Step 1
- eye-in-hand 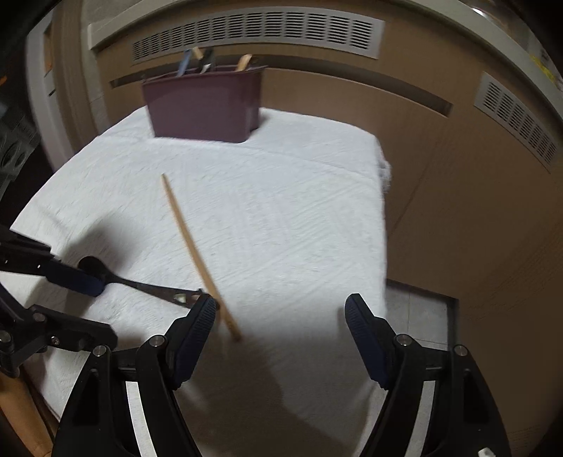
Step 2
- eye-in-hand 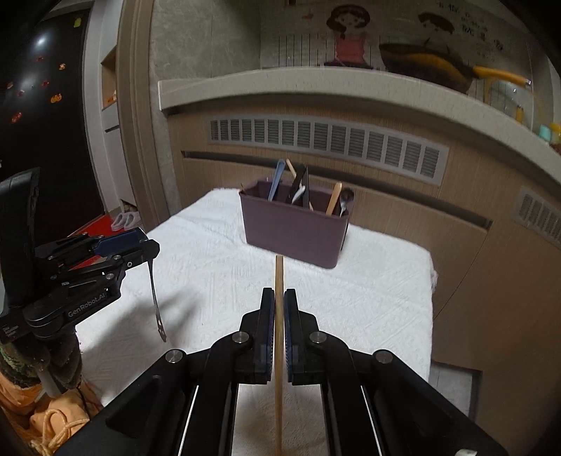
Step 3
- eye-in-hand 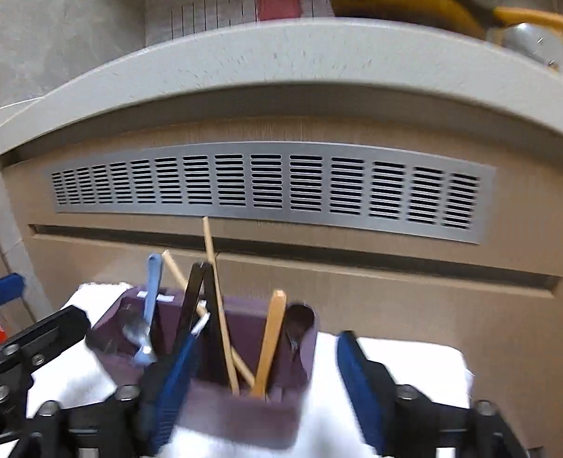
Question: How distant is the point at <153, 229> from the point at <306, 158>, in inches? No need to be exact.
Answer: 8 inches.

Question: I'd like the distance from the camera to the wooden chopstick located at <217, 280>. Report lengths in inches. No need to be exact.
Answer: 9 inches.

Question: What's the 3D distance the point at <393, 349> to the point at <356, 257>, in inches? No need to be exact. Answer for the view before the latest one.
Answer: 7 inches.

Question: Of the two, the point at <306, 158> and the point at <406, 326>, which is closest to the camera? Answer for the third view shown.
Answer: The point at <306, 158>.

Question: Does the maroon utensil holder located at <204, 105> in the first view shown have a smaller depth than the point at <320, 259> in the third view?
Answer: Yep.

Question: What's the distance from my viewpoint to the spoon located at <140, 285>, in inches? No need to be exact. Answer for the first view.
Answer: 5 inches.

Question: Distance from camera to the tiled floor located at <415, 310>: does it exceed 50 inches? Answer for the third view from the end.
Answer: Nope.

